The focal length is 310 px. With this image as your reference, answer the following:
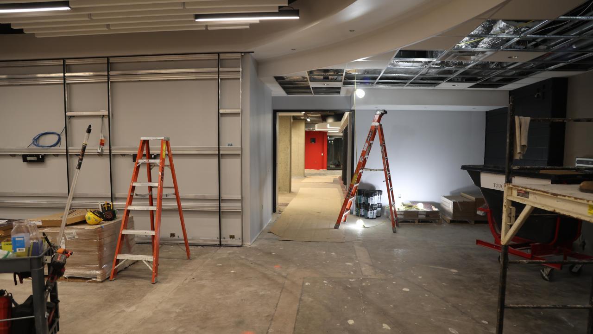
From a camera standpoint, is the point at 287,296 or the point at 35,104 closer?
the point at 287,296

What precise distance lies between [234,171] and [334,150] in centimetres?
1934

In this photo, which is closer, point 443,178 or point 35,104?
point 35,104

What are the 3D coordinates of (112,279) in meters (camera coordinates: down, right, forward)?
(1.28, -2.10, 3.54)

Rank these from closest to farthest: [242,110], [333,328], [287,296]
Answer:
1. [333,328]
2. [287,296]
3. [242,110]

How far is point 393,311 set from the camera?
2875mm

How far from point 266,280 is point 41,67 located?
4925 millimetres

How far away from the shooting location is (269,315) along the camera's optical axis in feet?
9.17

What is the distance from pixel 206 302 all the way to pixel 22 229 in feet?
5.31

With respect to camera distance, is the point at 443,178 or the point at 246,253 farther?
the point at 443,178

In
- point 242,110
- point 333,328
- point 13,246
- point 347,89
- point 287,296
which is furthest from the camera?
point 347,89

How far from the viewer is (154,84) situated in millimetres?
4840

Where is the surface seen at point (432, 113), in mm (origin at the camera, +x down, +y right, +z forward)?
(-1233, 3151, 7207)

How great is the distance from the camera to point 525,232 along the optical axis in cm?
433

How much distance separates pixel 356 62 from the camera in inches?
184

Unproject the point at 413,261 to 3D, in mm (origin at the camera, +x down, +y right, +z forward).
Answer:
(1282, 1584, 4215)

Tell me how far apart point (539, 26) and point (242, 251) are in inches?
181

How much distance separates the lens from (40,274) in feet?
6.66

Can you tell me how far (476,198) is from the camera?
21.0 feet

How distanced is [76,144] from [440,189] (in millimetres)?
7315

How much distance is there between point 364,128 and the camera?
7.24 metres

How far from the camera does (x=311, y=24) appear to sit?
3748mm

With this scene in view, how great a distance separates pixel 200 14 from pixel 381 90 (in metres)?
4.33
